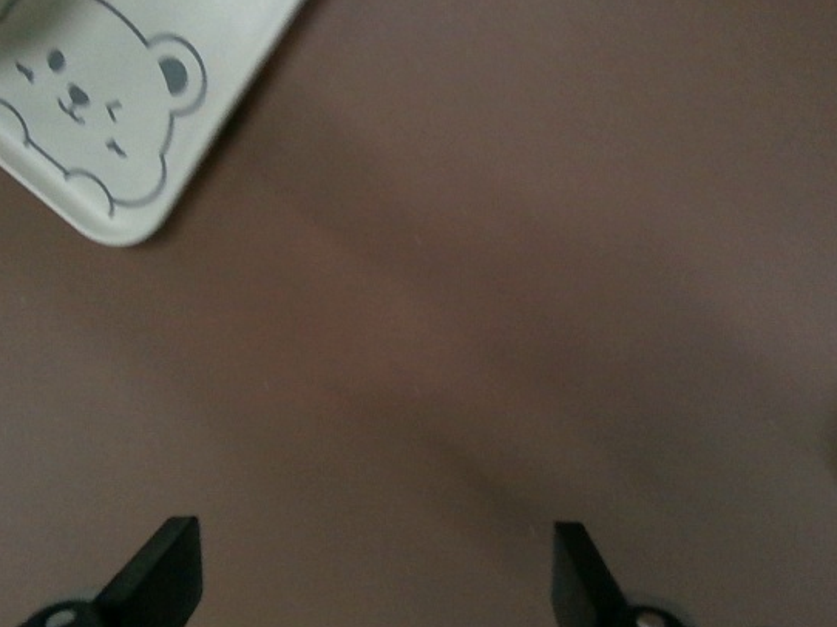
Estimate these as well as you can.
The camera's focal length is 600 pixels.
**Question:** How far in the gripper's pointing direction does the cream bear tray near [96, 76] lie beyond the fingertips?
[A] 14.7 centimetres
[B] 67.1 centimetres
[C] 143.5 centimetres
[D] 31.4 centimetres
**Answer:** [A]

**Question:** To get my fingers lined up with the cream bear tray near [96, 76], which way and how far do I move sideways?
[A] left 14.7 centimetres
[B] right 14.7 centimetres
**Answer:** [A]

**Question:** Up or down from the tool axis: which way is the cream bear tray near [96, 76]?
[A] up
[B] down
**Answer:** [A]

